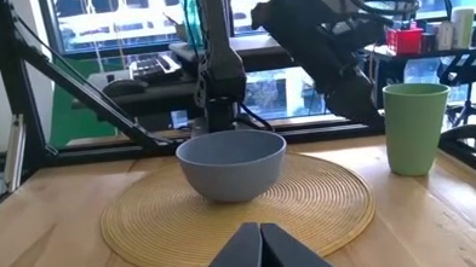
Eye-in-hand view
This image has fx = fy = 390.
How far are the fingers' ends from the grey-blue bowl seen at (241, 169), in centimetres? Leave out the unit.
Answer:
35.4
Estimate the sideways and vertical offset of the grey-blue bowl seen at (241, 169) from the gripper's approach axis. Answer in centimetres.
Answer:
right: 0.6, down: 10.4
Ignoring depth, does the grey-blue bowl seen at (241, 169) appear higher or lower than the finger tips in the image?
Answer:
higher
